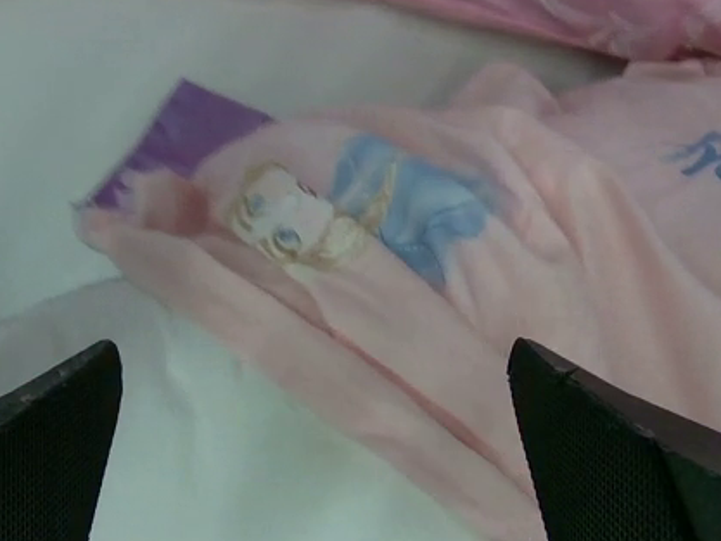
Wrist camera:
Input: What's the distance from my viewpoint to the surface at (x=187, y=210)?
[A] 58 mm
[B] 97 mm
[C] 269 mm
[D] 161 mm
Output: C
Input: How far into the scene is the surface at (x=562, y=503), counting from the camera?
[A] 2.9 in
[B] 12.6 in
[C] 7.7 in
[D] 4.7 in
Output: D
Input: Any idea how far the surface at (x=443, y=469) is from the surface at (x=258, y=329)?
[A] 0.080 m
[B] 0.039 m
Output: A
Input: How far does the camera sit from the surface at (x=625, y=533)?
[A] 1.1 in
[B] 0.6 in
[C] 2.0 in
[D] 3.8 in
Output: D
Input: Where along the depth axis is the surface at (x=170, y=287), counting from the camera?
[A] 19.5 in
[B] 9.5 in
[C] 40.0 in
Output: B
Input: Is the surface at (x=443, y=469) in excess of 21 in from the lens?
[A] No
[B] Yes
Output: A
